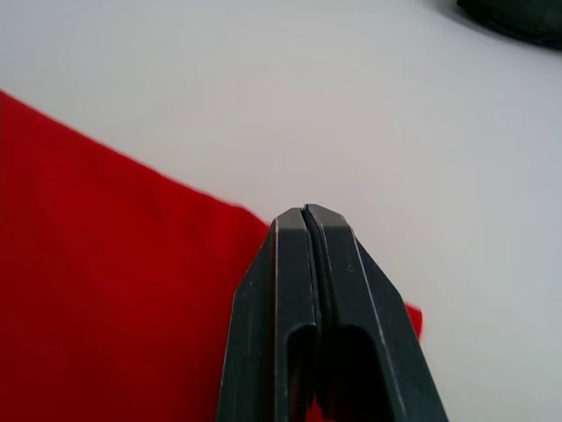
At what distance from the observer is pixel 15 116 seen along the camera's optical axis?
0.514 ft

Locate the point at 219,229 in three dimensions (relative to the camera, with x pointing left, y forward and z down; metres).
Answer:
(0.021, 0.119, 0.007)

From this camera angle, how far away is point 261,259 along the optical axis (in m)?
0.069

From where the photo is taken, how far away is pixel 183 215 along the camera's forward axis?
124 millimetres

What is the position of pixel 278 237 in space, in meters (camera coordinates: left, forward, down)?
(0.000, 0.070, 0.006)

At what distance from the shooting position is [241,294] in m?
0.063

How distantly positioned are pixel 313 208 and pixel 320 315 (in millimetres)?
33

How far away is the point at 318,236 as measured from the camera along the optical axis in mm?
71

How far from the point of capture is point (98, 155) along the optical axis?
0.146m

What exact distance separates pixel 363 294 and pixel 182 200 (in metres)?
0.089

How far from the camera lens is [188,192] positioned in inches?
5.25

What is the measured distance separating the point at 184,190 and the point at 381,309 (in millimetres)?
96

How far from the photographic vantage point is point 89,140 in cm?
15.2

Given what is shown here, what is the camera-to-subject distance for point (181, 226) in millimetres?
121

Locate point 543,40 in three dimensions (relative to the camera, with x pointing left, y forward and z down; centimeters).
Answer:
(-28.2, 36.5, -17.9)
